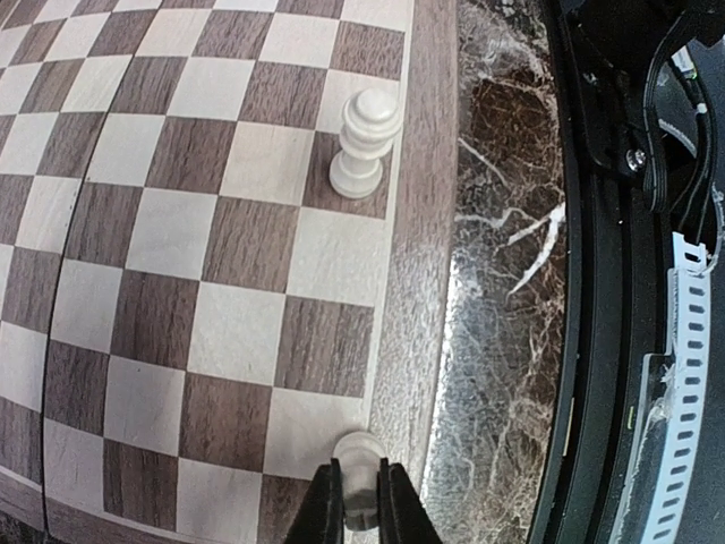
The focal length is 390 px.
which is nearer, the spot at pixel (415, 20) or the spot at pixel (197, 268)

the spot at pixel (197, 268)

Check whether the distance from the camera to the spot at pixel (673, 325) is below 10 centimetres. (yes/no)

no

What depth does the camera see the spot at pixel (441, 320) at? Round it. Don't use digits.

thirteen centimetres

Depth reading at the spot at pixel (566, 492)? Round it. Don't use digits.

fifteen centimetres

